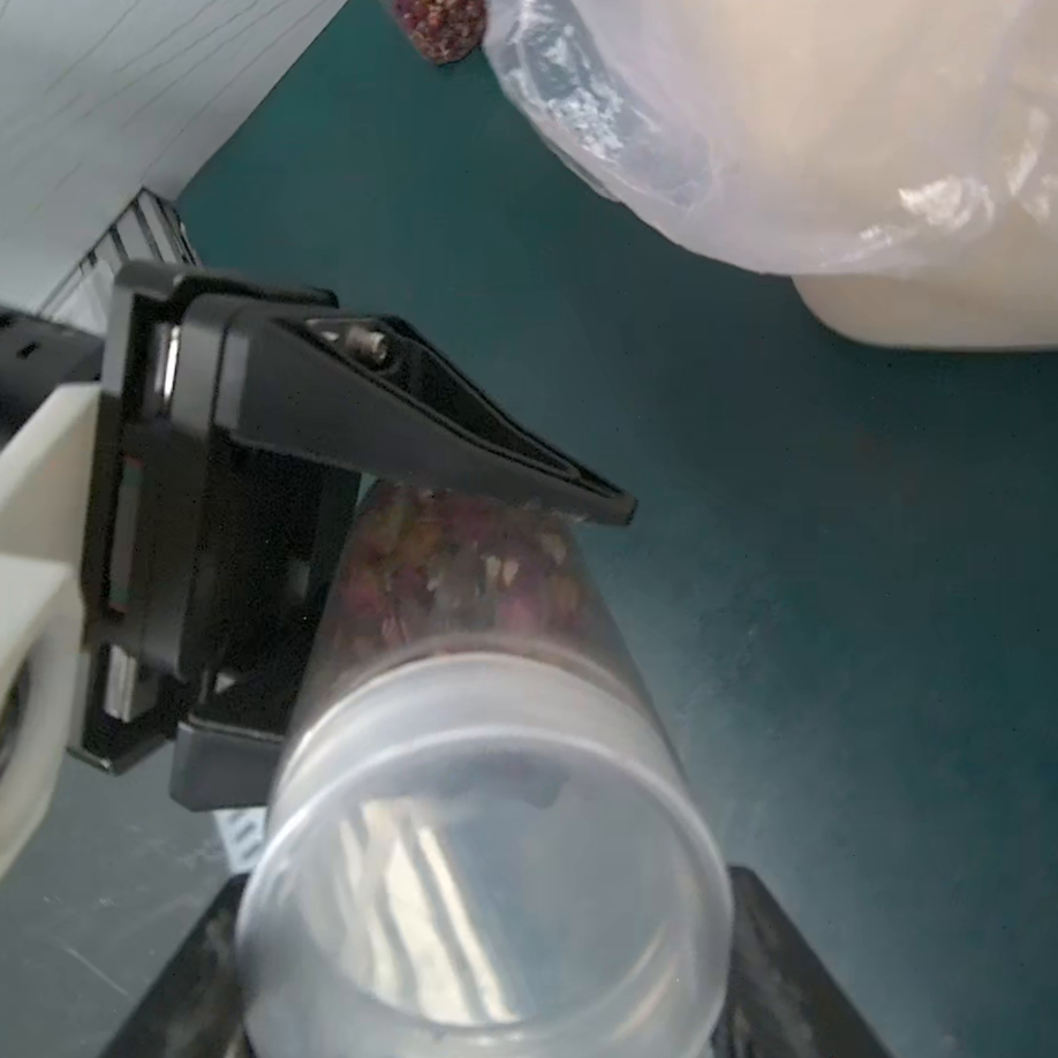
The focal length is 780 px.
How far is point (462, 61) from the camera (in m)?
0.538
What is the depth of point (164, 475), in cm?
14.8
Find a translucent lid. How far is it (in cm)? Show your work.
Location: (484, 926)
Edges: (262, 854), (723, 986)
Size in the image = √((723 − 262)² + (986 − 854)²) = 480 px
Real size ≈ 5.3 cm
Depth = focal length × real size ÷ size in the image = 780 × 5.3 ÷ 480 = 8.6 cm
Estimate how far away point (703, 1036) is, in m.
0.087
